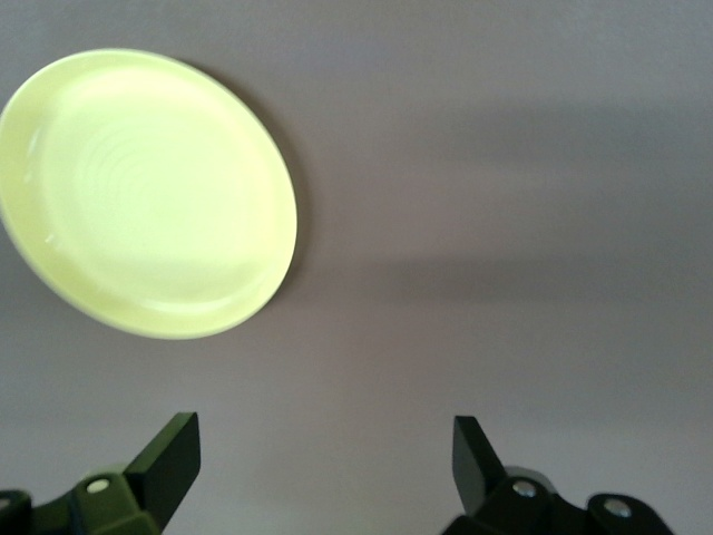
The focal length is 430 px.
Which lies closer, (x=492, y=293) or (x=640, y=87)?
(x=640, y=87)

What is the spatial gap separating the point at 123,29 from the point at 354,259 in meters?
0.191

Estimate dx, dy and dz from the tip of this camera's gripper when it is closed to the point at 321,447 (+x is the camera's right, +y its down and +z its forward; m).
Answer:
(-0.022, 0.095, 0.209)

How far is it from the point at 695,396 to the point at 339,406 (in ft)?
0.950

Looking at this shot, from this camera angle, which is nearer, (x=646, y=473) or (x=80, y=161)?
(x=80, y=161)

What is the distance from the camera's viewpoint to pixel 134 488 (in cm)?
11.0

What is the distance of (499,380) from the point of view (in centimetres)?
34.1

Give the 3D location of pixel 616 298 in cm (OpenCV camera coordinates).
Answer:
(18.6, 2.1, 30.9)

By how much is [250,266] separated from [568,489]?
35.2 cm

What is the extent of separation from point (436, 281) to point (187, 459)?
0.205 meters

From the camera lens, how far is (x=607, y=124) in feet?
0.847

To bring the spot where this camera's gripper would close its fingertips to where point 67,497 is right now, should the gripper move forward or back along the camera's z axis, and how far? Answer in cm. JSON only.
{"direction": "back", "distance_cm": 6.3}

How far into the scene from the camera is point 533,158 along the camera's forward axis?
0.268 meters

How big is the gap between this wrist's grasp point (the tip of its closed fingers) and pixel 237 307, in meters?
0.160

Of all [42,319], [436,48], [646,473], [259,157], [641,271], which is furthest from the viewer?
[646,473]

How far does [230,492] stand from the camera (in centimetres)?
39.8

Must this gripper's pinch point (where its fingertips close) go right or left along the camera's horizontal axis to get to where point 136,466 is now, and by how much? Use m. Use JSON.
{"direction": "left", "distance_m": 0.049}

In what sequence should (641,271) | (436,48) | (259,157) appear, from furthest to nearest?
(641,271) > (259,157) > (436,48)

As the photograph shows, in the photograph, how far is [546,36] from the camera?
239 mm

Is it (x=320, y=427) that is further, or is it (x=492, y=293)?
(x=320, y=427)

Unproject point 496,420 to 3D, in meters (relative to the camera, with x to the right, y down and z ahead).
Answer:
(0.114, 0.127, 0.359)

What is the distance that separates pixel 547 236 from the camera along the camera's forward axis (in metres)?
0.289

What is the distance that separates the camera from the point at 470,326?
0.319 meters

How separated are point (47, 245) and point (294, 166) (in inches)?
6.88

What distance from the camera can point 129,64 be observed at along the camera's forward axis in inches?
9.43

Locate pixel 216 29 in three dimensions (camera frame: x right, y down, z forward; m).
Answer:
(-0.080, -0.134, 0.239)

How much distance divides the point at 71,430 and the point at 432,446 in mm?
311
